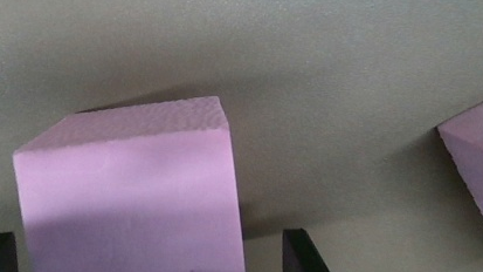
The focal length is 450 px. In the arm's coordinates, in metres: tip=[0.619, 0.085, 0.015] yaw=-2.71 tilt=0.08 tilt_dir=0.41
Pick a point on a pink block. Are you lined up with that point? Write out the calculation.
Pink block: pixel (129, 192)
Where the gripper would land: (150, 237)
Offset right in the image ~ -0.001 m
Offset up in the image ~ 0.032 m
Image right, in the arm's axes = (cos(yaw), sin(yaw)) = (cos(-2.71), sin(-2.71)) = (-0.908, -0.418)
Image up, in the arm's axes = (-sin(yaw), cos(yaw)) = (0.418, -0.908)
Move = offset right * image right + offset up * image up = -0.001 * (-0.908, -0.418) + 0.032 * (0.418, -0.908) = (0.014, -0.029) m
Target = tip + move = (0.619, 0.085) + (0.014, -0.029) = (0.633, 0.056) m
Length of the move = sqrt(0.014**2 + (-0.029)**2) = 0.032 m
Lined up (within 0.02 m)? 0.032 >= 0.02, so no
